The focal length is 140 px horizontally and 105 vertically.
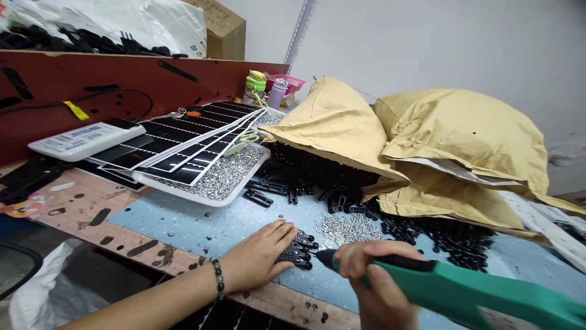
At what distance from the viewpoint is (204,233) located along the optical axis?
26.9 cm

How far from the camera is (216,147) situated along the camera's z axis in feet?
1.167

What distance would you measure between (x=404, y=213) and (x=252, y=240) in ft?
1.463

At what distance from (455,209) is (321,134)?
20.28 inches

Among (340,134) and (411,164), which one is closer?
(340,134)

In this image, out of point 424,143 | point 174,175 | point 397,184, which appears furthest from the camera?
point 424,143

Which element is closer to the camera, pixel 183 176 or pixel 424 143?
pixel 183 176

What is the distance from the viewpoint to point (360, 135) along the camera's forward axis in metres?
0.404

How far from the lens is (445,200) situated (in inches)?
17.43

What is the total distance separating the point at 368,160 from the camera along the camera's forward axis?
0.357 meters

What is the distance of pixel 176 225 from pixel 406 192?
0.602 meters

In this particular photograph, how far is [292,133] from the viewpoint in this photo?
1.104 feet

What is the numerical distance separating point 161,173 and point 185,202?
0.090m

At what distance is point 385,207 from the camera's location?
1.424 ft

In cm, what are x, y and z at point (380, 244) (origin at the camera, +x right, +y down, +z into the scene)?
(8.9, 10.1, 14.0)

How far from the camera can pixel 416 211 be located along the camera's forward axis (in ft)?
1.422

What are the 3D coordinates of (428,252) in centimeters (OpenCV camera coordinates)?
(40.5, 33.6, 41.7)

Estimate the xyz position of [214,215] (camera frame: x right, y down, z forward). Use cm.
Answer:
(-15.2, 13.8, 29.7)

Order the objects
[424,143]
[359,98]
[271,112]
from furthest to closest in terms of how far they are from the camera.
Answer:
[271,112], [359,98], [424,143]

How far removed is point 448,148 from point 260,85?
28.30 inches

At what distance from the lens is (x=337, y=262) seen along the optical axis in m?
0.167

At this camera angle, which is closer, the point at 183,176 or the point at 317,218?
the point at 183,176

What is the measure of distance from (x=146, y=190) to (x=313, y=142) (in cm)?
38.0
